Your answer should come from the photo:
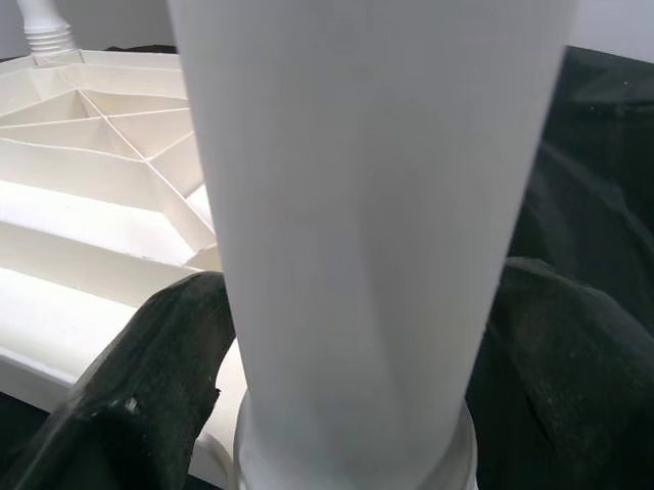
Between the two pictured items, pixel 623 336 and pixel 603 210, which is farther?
pixel 603 210

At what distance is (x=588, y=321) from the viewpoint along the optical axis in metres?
0.065

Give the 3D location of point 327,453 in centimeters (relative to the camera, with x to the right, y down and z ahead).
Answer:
(0.0, 3.5, 6.8)

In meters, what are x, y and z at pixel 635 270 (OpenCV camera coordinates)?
(0.148, 0.015, 0.196)

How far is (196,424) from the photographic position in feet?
0.224

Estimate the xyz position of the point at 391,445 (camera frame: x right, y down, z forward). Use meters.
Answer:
(0.010, 0.033, 0.065)

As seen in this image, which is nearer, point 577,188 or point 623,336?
point 623,336

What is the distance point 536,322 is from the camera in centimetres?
7.1

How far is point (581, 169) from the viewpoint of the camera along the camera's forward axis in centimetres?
27.8

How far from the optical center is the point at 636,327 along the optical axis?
0.063 meters

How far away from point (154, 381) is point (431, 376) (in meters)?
0.041

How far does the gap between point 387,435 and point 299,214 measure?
0.038 meters

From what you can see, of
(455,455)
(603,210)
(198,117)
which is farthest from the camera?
(603,210)

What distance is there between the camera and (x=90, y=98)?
0.382 meters

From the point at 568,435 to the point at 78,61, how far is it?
528mm

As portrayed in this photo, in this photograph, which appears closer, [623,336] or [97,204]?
[623,336]

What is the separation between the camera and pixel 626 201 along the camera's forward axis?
24.3cm

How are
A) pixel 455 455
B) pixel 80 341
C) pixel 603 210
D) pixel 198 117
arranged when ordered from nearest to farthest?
pixel 198 117 → pixel 455 455 → pixel 80 341 → pixel 603 210

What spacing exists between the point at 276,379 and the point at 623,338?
0.175ft

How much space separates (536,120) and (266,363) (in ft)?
0.172

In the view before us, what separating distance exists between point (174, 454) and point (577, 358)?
6.4cm

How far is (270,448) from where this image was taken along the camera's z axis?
0.246 ft

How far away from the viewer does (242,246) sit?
2.24 inches
